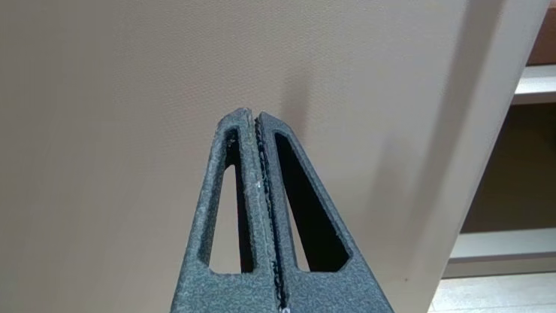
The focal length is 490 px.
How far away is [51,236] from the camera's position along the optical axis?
0.57 metres

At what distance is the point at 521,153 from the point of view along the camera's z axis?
3.556ft

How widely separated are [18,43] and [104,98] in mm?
91

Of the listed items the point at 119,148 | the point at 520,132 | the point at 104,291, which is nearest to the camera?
the point at 119,148

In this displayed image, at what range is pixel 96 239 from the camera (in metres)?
0.59

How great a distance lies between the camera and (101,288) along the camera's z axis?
25.86 inches

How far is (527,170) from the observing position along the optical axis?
41.46 inches

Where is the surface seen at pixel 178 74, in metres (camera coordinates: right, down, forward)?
(-0.095, -0.077, 0.453)

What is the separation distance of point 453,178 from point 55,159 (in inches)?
17.96

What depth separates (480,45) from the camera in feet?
1.61

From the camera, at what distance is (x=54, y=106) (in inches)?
17.77

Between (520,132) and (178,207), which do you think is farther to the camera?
(520,132)

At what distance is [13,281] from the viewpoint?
619mm

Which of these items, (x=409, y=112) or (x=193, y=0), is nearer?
(x=193, y=0)

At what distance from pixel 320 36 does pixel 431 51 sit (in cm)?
11.1

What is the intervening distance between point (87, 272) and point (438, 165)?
1.511ft

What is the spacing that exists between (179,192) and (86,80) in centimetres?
17.5

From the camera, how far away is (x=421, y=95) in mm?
520

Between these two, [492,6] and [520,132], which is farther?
[520,132]

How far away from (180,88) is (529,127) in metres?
0.92

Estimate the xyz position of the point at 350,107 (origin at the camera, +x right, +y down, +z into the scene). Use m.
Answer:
(0.071, -0.050, 0.515)

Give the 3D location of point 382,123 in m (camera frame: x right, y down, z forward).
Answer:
(0.107, -0.035, 0.536)

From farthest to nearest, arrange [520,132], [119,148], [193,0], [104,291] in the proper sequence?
[520,132]
[104,291]
[119,148]
[193,0]
